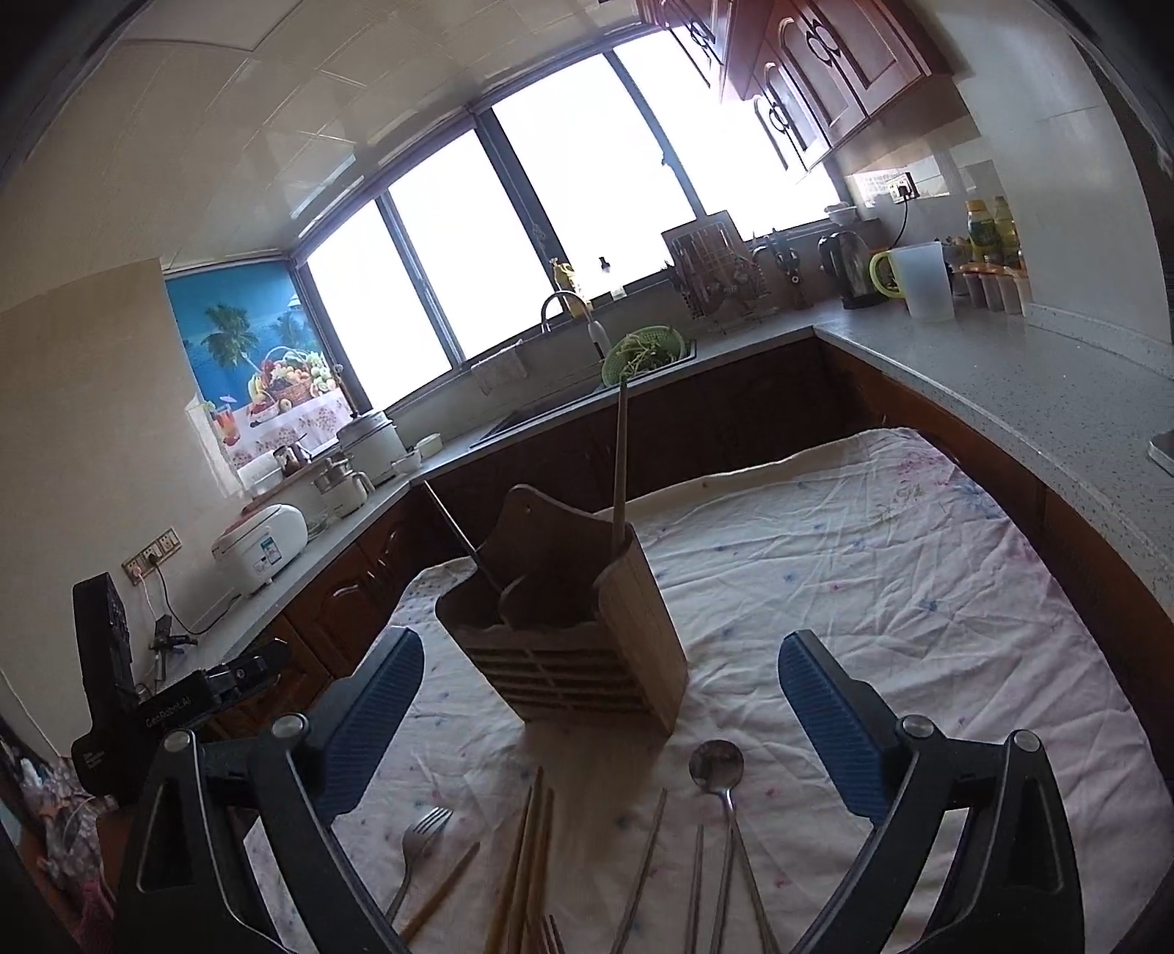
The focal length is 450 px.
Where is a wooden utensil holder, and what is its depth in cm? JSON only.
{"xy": [577, 641], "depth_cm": 26.8}
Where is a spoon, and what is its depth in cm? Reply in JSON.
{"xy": [715, 763], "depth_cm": 24.1}
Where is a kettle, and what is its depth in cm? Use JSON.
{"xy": [845, 256], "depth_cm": 98.1}
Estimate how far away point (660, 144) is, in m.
1.454
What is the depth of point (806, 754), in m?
0.226
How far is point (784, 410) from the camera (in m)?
1.176
